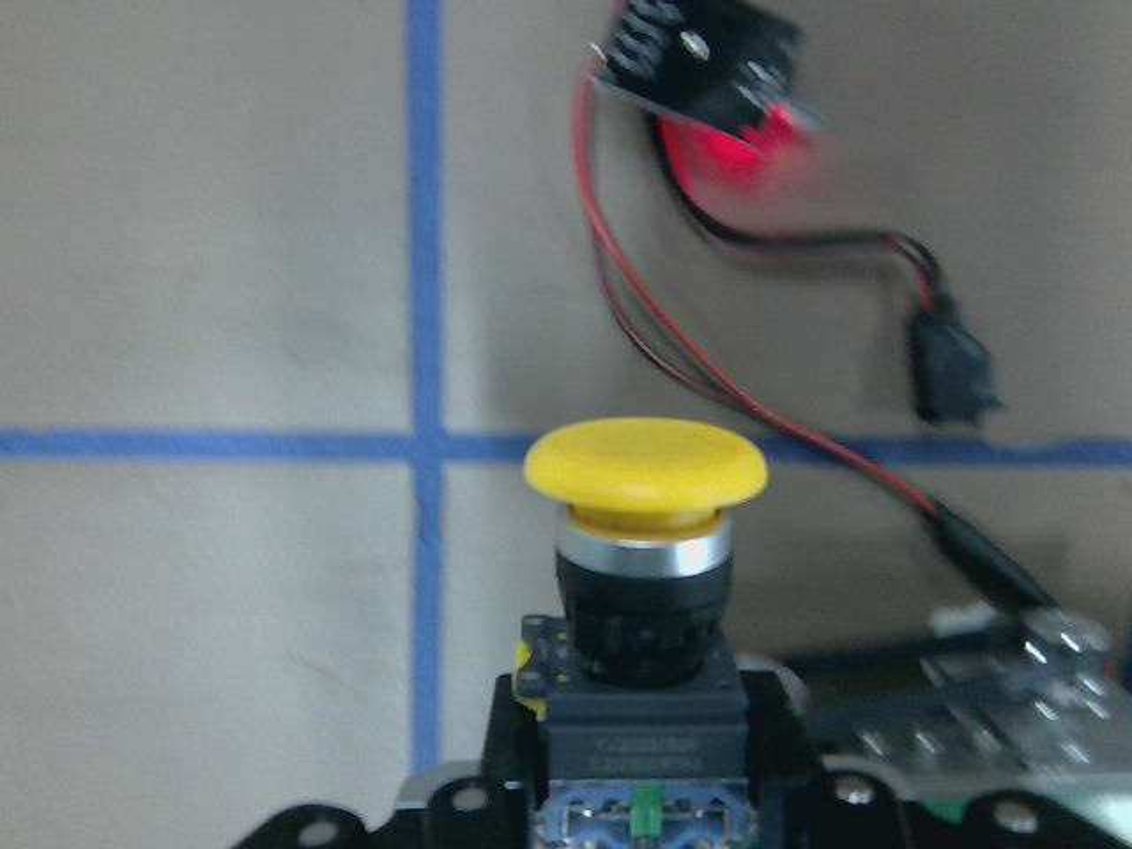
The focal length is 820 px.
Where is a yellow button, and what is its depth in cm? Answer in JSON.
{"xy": [627, 473], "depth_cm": 13.6}
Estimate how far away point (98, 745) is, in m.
0.27
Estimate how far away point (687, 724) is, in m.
0.13
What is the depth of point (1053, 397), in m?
0.26
